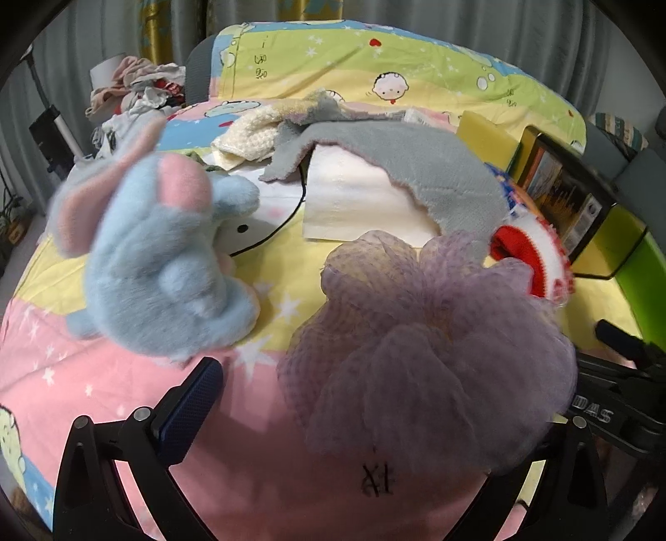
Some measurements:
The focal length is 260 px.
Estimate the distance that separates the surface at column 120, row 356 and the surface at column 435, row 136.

253 millimetres

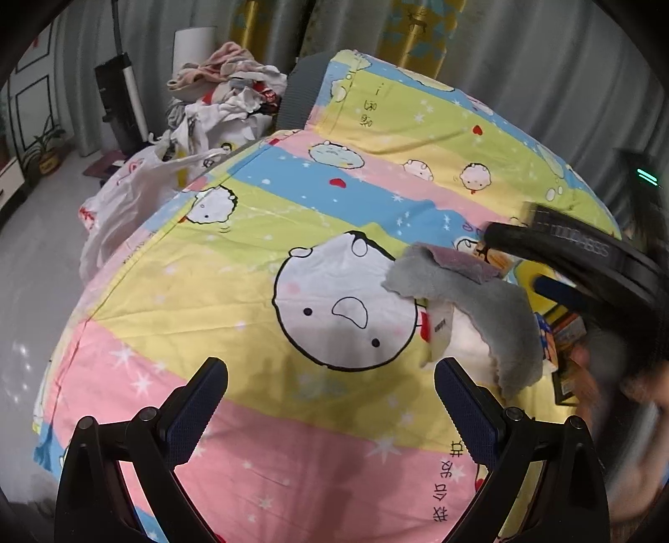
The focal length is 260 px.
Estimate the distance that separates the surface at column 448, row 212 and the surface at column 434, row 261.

199 millimetres

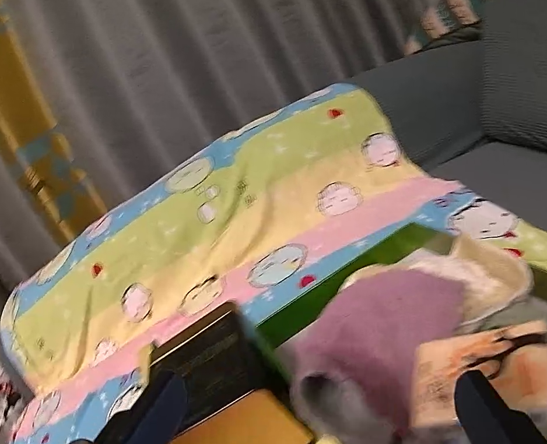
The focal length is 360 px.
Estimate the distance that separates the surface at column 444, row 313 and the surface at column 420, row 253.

180 millimetres

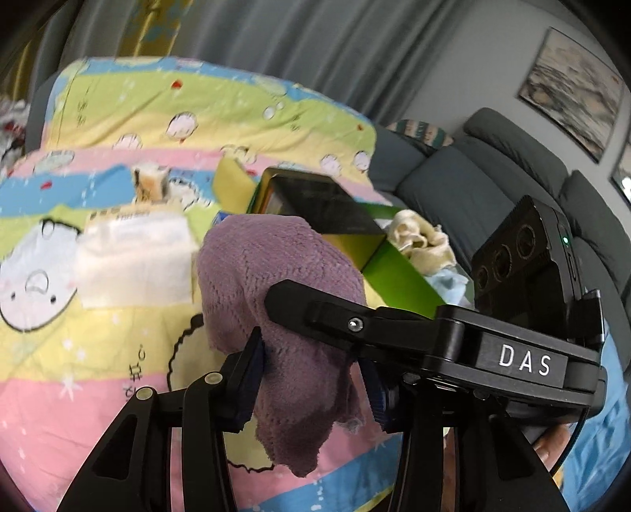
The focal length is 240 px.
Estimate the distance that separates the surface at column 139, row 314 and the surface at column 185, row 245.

81 millimetres

